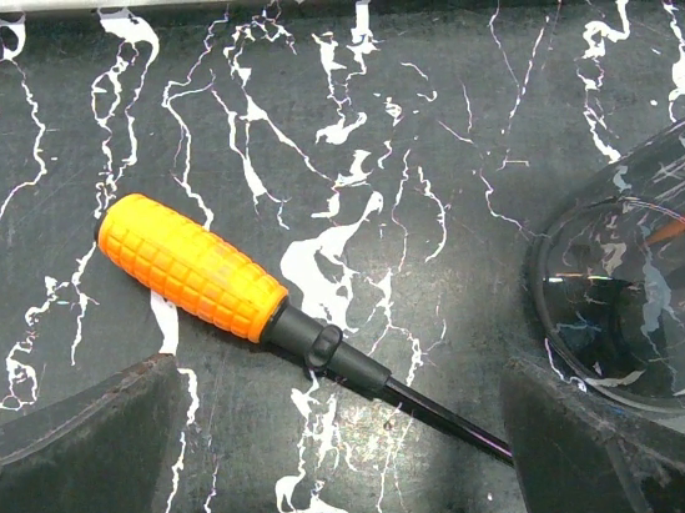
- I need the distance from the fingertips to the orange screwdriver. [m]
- approx 0.065m
